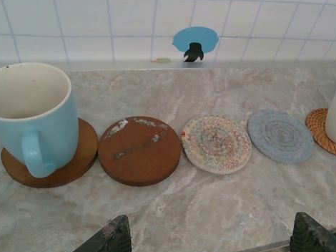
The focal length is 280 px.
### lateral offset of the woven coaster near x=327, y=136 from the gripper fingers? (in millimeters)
Estimate: 197mm to the right.

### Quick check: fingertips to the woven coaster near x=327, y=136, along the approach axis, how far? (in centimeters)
It's 33.8cm.

